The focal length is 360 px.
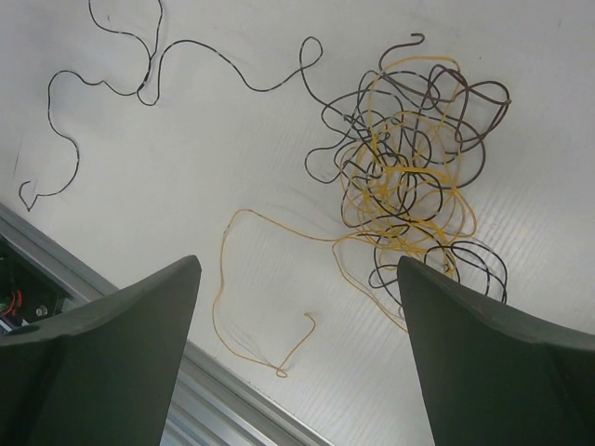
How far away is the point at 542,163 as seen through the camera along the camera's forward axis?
0.918 ft

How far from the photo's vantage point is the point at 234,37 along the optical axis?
35.5 centimetres

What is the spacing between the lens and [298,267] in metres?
0.348

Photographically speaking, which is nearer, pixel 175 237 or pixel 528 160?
pixel 528 160

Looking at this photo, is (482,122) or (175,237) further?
(175,237)

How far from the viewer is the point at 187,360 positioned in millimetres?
404

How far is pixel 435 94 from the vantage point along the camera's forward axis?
0.304m

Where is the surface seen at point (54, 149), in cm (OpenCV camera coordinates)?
(-30.1, -8.8, 43.9)

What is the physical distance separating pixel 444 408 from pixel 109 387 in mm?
88

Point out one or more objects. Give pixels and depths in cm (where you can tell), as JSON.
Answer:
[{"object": "black strand", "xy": [186, 41]}, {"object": "knot", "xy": [409, 177], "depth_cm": 30.4}]

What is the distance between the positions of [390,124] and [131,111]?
0.278m

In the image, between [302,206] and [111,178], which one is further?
[111,178]

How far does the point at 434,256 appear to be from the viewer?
0.988ft

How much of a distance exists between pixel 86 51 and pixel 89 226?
20.0 cm

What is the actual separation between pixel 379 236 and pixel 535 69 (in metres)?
0.177

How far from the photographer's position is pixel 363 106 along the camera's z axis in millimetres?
323

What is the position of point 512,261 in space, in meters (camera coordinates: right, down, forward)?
(0.167, 0.032, 0.284)

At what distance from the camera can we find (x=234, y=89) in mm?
359
